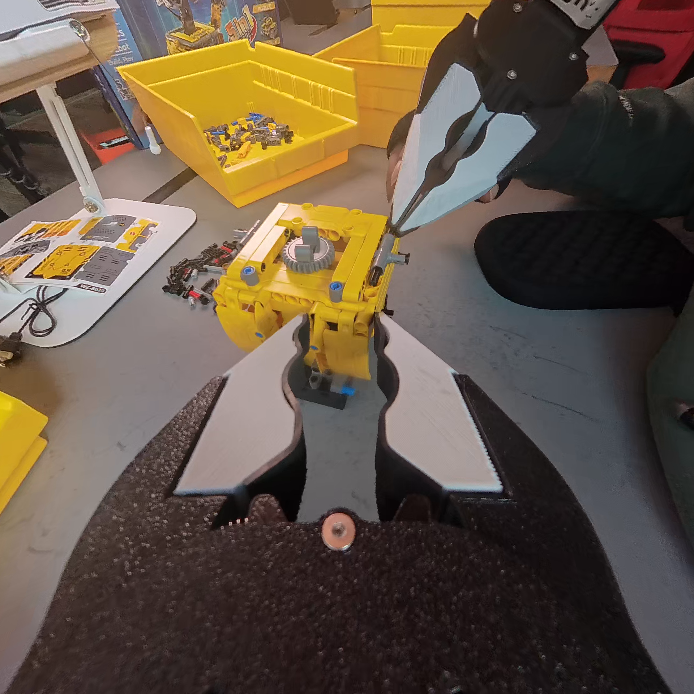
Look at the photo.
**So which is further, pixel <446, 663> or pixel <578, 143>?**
Pixel <578, 143>.

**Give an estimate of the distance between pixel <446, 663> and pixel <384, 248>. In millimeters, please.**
156 millimetres.

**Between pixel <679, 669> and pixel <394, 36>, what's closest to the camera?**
Pixel <679, 669>.

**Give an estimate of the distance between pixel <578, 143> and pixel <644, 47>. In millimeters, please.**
844 millimetres.

